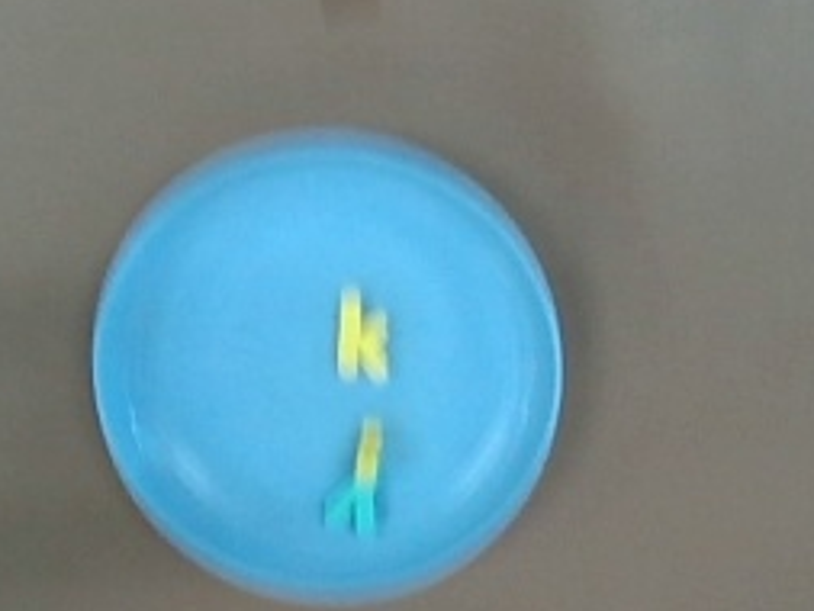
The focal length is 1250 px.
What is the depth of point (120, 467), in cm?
56.2
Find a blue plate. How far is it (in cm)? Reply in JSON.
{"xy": [217, 342], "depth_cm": 54.4}
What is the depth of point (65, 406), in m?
0.558
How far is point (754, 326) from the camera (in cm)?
54.2
